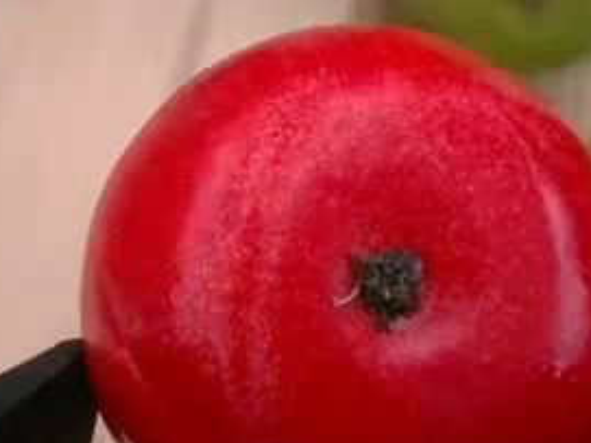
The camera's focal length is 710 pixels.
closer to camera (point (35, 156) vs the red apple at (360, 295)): The red apple at (360, 295)
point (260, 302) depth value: 84 millimeters
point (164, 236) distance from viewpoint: 88 millimeters
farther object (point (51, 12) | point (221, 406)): Point (51, 12)
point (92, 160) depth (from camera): 218 millimeters
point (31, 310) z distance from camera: 205 millimeters
